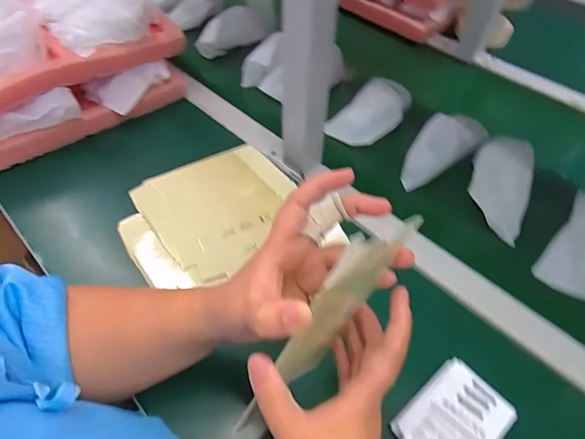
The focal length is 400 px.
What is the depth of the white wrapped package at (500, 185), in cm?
49.9
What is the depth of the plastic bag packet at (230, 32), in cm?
72.3
